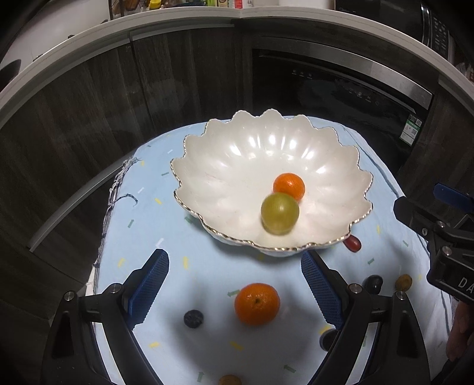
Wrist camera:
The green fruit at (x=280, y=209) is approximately 4.5cm in width.
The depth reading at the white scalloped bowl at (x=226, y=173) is 30.3cm.
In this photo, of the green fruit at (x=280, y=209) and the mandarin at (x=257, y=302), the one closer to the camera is the mandarin.
